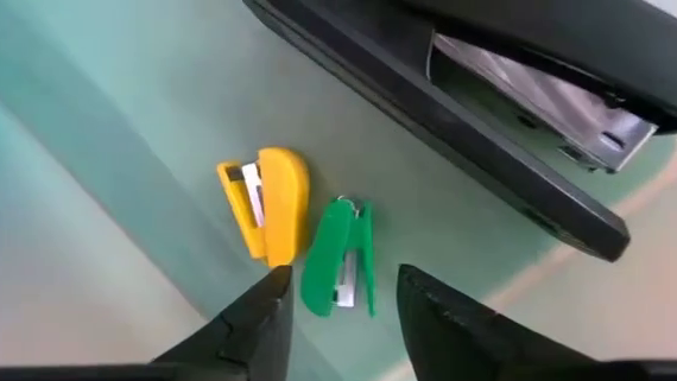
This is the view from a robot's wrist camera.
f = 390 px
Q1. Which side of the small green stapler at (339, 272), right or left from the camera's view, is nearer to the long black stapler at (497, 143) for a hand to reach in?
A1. right

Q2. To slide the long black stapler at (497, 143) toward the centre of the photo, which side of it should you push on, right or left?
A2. right

